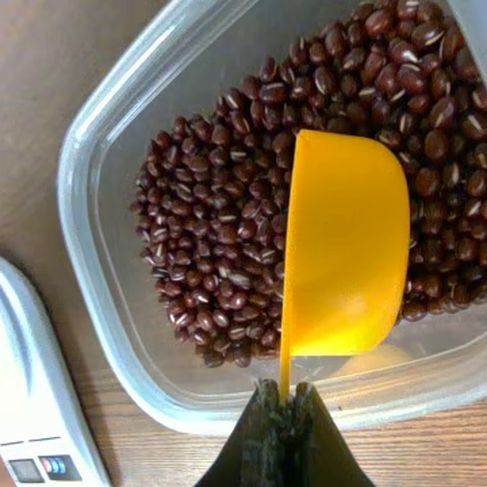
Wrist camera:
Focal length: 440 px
In a vertically flipped version of this photo, is the white scale near (42, 437) on the left or right?
left
If the goal is to get the white scale near (42, 437) farther from the photo's vertical midline, should I tap its right or left side?
right
